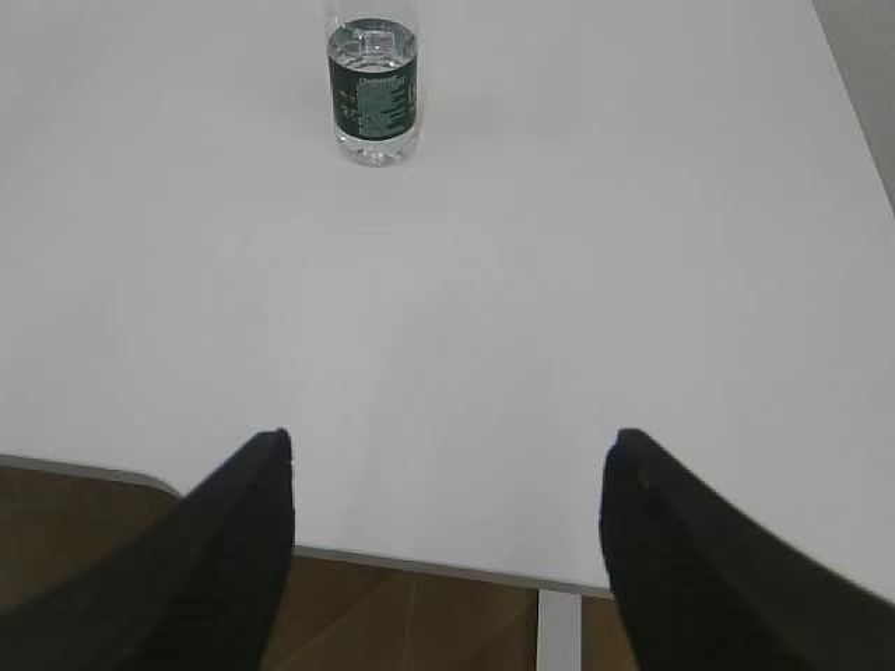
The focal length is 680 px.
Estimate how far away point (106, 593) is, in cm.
7.1
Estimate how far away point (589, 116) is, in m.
0.54
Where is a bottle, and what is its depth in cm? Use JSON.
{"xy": [374, 85], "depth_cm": 43.6}
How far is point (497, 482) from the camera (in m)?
0.36
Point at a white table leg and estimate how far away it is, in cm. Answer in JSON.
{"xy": [560, 632], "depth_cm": 88.7}
